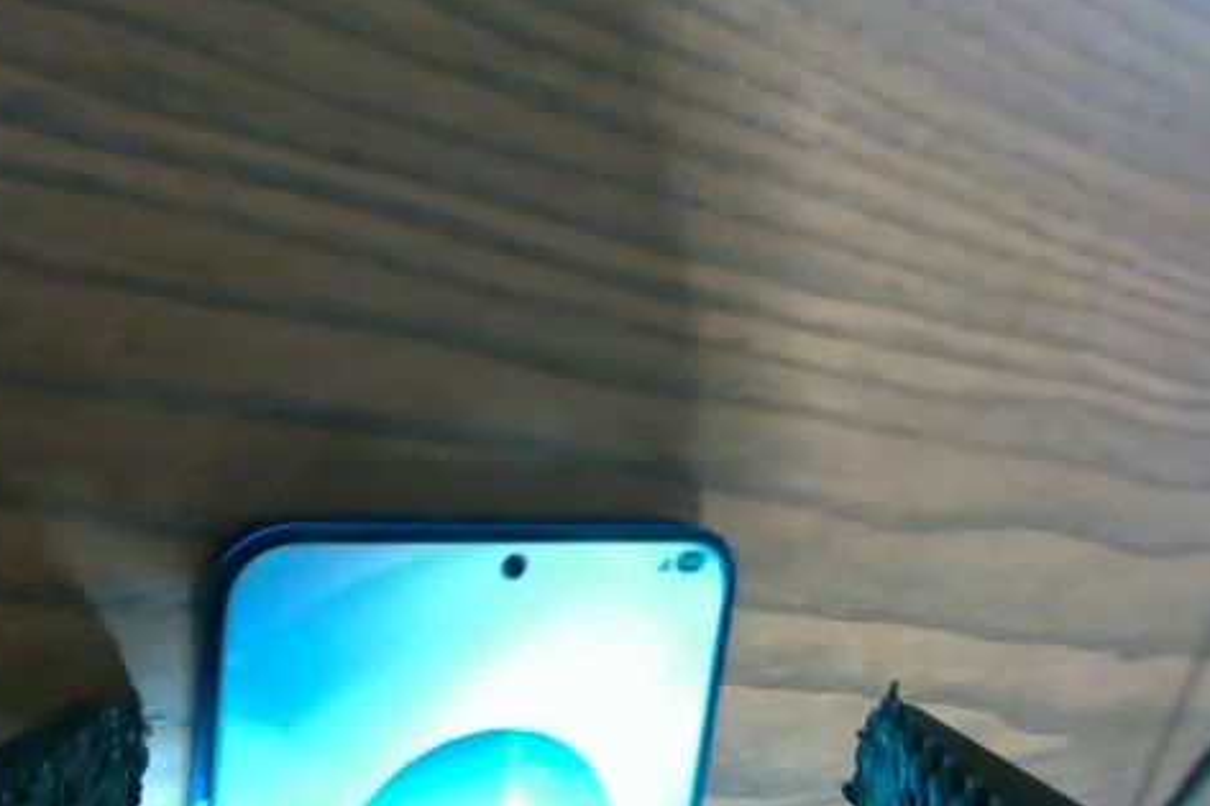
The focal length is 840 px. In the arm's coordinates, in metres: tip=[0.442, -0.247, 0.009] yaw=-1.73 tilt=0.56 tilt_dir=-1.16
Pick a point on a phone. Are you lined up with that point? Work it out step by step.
Phone: at (461, 669)
Where the gripper would land: (444, 697)
Error right in the picture ~ 0.002 m
Error up in the picture ~ 0.003 m
Picture right, in the arm's axes = (cos(yaw), sin(yaw)) = (cos(-1.73), sin(-1.73)) = (-0.159, -0.987)
Picture up, in the arm's axes = (-sin(yaw), cos(yaw)) = (0.987, -0.159)
Move = error right * picture right + error up * picture up = 0.002 * (-0.159, -0.987) + 0.003 * (0.987, -0.159) = (0.003, -0.002) m
Target = tip + move = (0.442, -0.247) + (0.003, -0.002) = (0.445, -0.249) m
Distance to move = sqrt(0.003**2 + (-0.002)**2) = 0.004 m
Lined up (within 0.02 m)? 0.004 < 0.02, so yes
